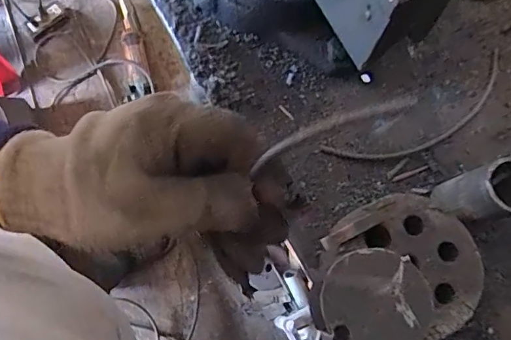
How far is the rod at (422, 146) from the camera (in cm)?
40.3
